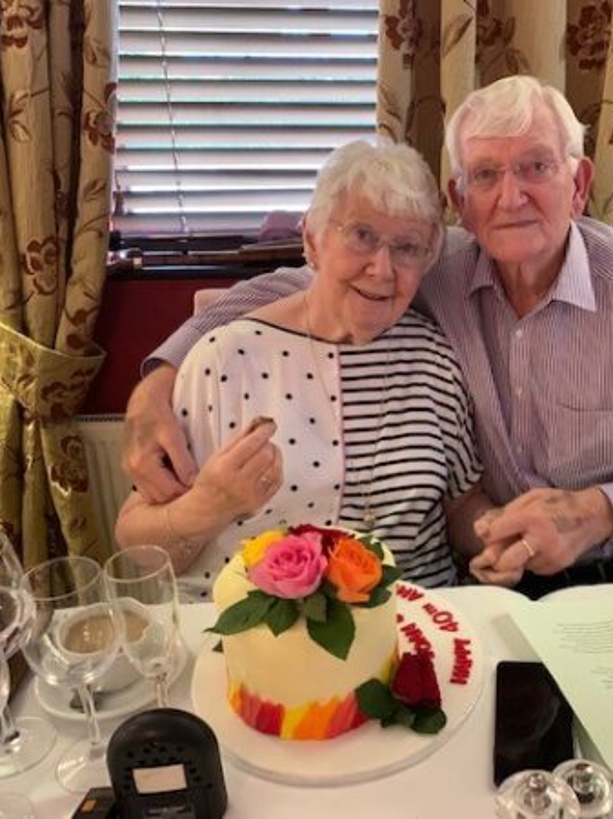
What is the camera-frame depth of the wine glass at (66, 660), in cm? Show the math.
Opposite edges: (71, 556), (71, 793)
Actual span parallel to the image plane ≈ 24.3 cm
Span in the image = 793 − 556 = 237 px
Focal length ≈ 900 px
Depth = focal length × actual span / span in the image = 900 × 24.3 / 237 = 92.3 cm
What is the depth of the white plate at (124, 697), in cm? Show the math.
Opposite edges: (36, 701), (192, 659)
Actual span parallel to the image plane ≈ 17.9 cm
Span in the image = √((192 − 36)² + (701 − 659)²) = 162 px
Depth = focal length × actual span / span in the image = 900 × 17.9 / 162 = 99.4 cm
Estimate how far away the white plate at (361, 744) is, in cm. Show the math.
Opposite edges: (198, 714), (476, 636)
Actual span parallel to the image plane ≈ 29.9 cm
Span in the image = √((476 − 198)² + (714 − 636)²) = 289 px
Depth = focal length × actual span / span in the image = 900 × 29.9 / 289 = 93.1 cm
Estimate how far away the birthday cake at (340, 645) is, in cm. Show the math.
Opposite edges: (222, 653), (433, 654)
Actual span parallel to the image plane ≈ 21.7 cm
Span in the image = √((433 − 222)² + (654 − 653)²) = 211 px
Depth = focal length × actual span / span in the image = 900 × 21.7 / 211 = 92.6 cm
